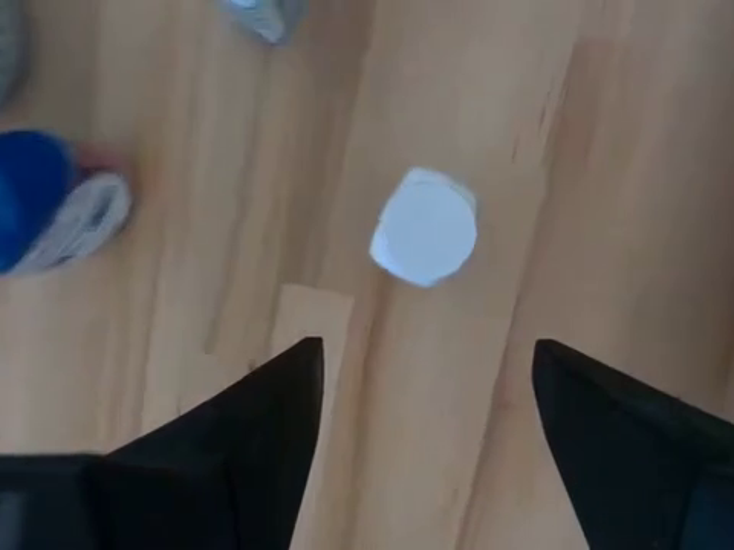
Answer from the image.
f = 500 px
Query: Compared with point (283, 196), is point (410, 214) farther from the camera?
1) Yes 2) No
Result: 2) No
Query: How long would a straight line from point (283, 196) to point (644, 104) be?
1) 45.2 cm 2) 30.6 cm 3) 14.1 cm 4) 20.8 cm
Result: 4) 20.8 cm
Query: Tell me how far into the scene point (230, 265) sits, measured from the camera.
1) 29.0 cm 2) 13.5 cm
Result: 1) 29.0 cm
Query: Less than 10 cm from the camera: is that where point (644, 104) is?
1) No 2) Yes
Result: 1) No
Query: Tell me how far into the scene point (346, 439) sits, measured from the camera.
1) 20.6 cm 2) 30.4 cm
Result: 2) 30.4 cm
